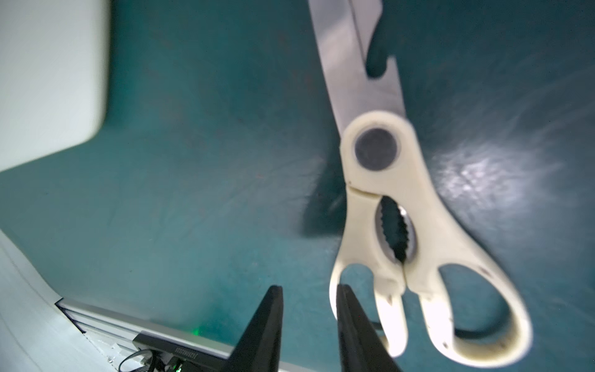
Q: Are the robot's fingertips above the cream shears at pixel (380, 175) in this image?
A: No.
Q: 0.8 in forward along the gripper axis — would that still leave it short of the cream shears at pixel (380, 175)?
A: No.
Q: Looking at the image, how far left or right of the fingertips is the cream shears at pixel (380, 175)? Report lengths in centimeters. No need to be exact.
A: 3 cm to the right.
